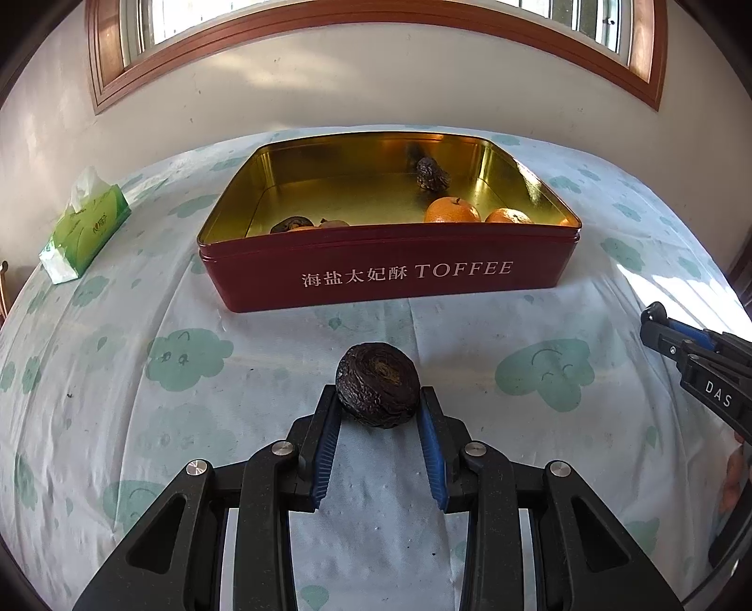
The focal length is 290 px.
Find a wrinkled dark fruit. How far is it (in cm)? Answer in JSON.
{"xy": [377, 391], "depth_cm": 10.5}
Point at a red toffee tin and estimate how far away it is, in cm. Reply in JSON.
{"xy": [390, 275], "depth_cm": 15.6}
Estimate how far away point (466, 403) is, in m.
0.13
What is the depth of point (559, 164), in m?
0.36
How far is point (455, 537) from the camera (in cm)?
9.0
